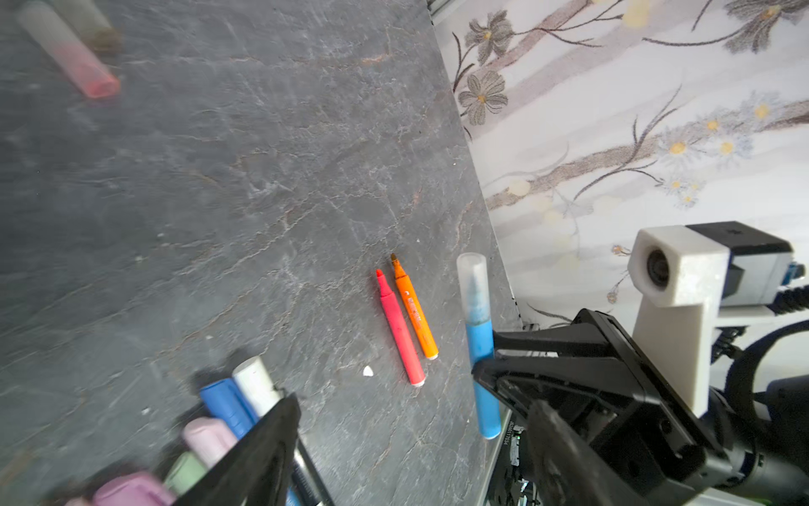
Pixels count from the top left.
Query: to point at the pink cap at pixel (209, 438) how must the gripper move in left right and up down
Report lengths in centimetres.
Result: 11 left, 6 down
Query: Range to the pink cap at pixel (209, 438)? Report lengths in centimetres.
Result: 15
